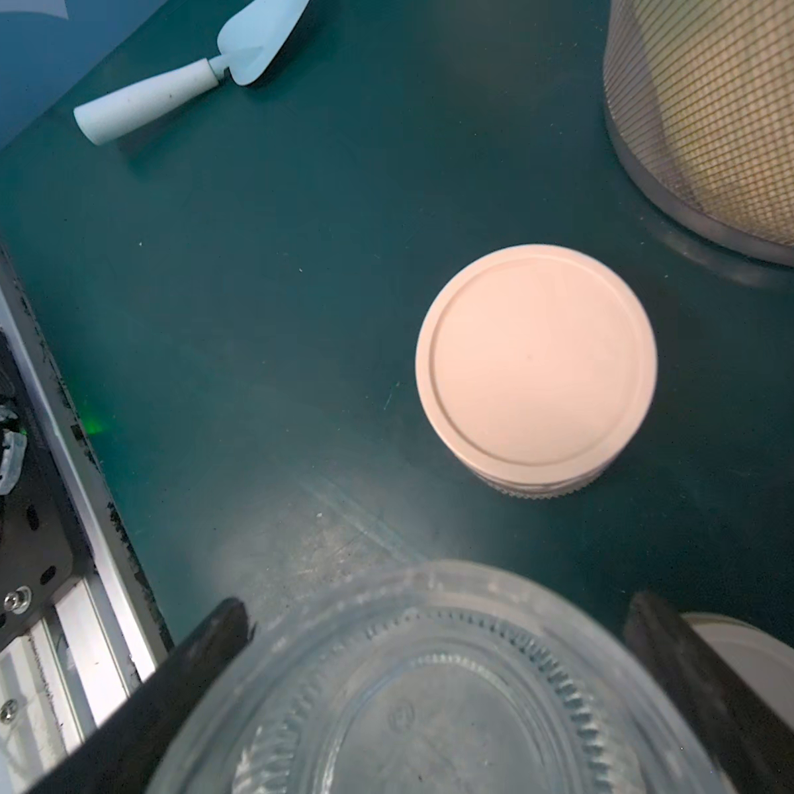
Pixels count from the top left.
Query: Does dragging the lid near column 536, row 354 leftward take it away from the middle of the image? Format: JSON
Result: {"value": "no"}
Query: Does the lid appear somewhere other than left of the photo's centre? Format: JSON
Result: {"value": "yes"}
